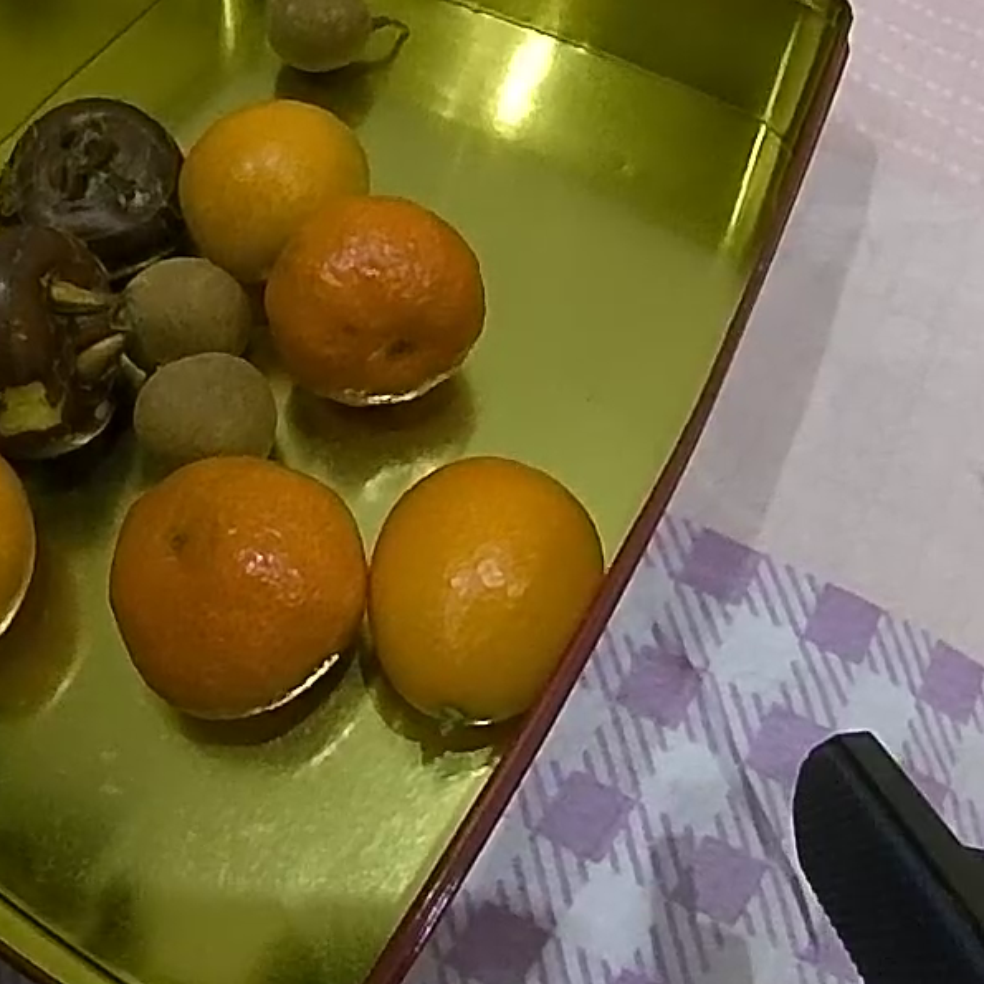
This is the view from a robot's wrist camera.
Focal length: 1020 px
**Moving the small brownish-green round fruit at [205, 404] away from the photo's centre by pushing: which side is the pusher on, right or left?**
right

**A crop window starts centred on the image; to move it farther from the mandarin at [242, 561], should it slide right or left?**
right

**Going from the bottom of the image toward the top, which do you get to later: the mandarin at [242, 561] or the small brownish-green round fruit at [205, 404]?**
the small brownish-green round fruit

